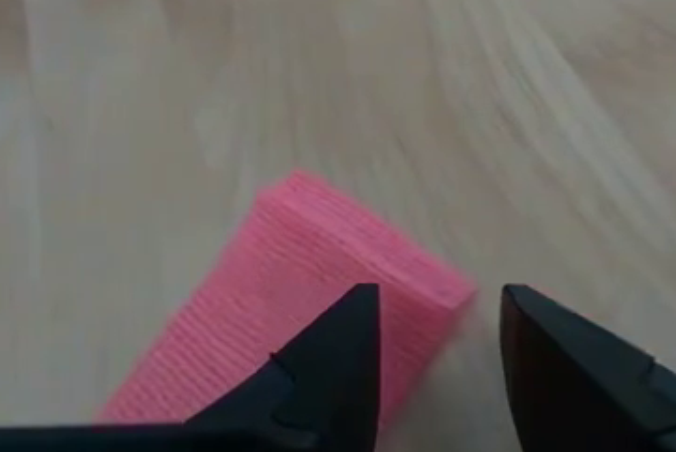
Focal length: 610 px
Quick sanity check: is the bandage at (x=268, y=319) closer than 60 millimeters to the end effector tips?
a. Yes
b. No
a.
